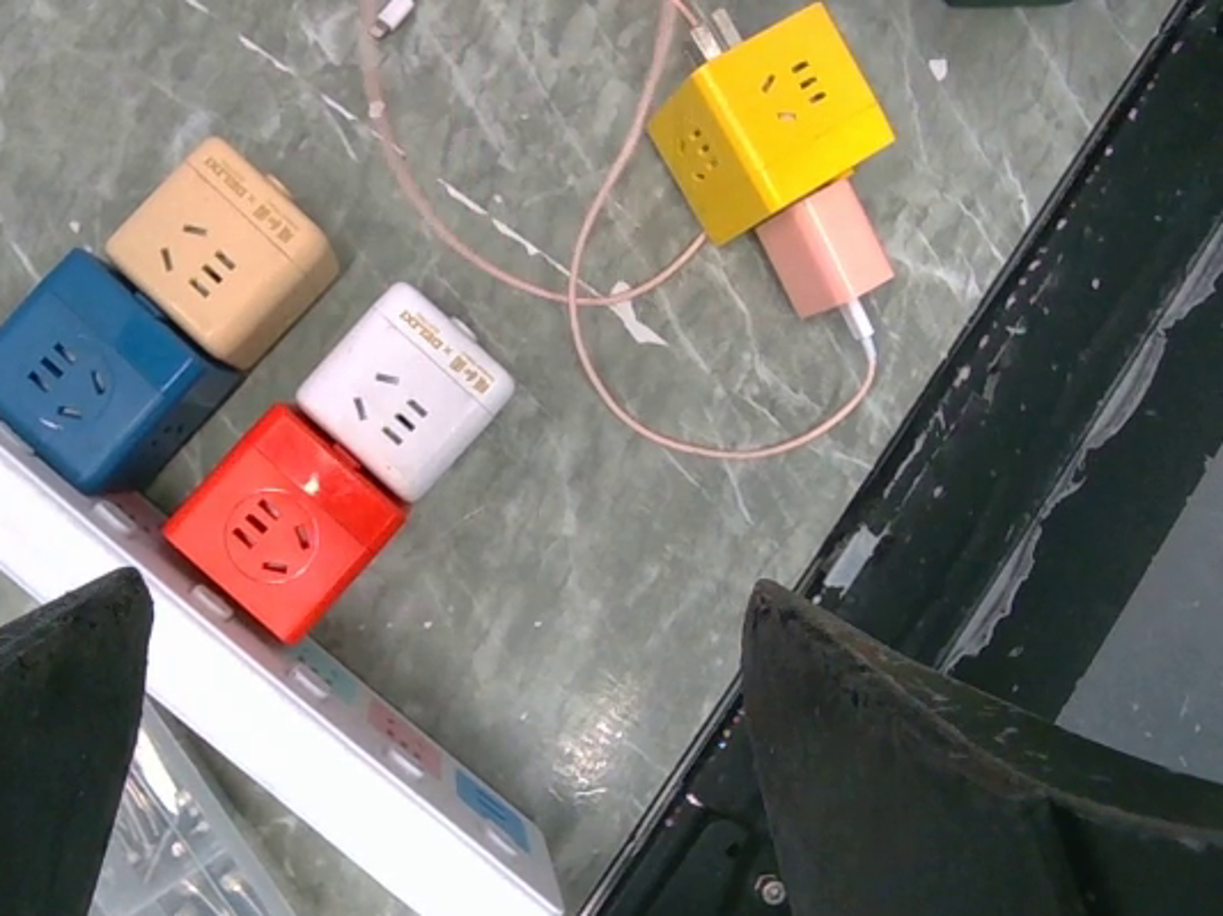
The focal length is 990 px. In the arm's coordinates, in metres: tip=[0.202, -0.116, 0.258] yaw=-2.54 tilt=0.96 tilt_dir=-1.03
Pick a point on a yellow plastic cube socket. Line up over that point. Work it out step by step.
Yellow plastic cube socket: at (769, 122)
Where the gripper would land: (416, 565)
Gap right in the image ≈ 0.122 m
Gap up in the image ≈ 0.160 m
Image right, in the arm's axes = (cos(yaw), sin(yaw)) = (cos(-2.54), sin(-2.54)) = (-0.824, -0.566)
Image up, in the arm's axes = (-sin(yaw), cos(yaw)) = (0.566, -0.824)
Move = gap right × image right + gap up × image up = 0.122 × (-0.824, -0.566) + 0.160 × (0.566, -0.824) = (-0.010, -0.201) m
Target = tip + move = (0.202, -0.116) + (-0.010, -0.201) = (0.192, -0.317) m
Length of the move = √((-0.010)² + (-0.201)²) = 0.201 m
Lined up already (within 0.02 m)? 0.201 ≥ 0.02, so no
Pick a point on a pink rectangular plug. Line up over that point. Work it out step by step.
Pink rectangular plug: at (822, 244)
Where the gripper would land: (416, 565)
Gap right in the image ≈ 0.147 m
Gap up in the image ≈ 0.121 m
Image right, in the arm's axes = (cos(yaw), sin(yaw)) = (cos(-2.54), sin(-2.54)) = (-0.824, -0.566)
Image up, in the arm's axes = (-sin(yaw), cos(yaw)) = (0.566, -0.824)
Move = gap right × image right + gap up × image up = 0.147 × (-0.824, -0.566) + 0.121 × (0.566, -0.824) = (-0.053, -0.183) m
Target = tip + move = (0.202, -0.116) + (-0.053, -0.183) = (0.149, -0.299) m
Length of the move = √((-0.053)² + (-0.183)²) = 0.191 m
Lined up already (within 0.02 m)? 0.191 ≥ 0.02, so no
